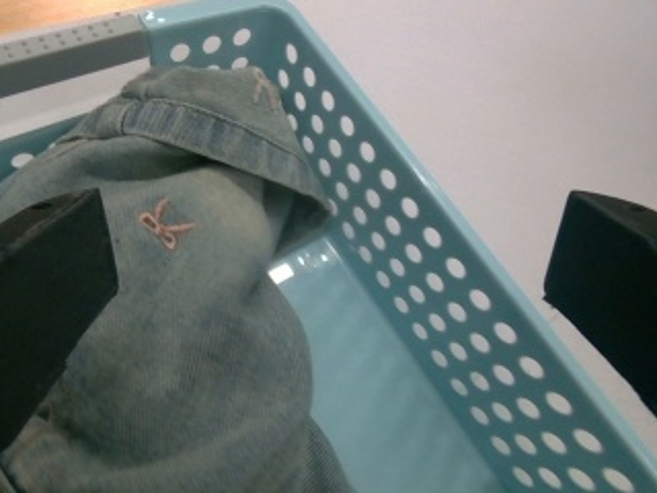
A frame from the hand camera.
| depth difference (the spot at <452, 194> farther than the spot at <198, 167>) | 115 millimeters. |
| the spot at <450, 315> distance from viewpoint | 193 millimeters. |
| basket position in the image | <436, 309> |
| nearer item, the spot at <323, 60> vs the denim garment at <191, 309> | The denim garment at <191, 309>. |
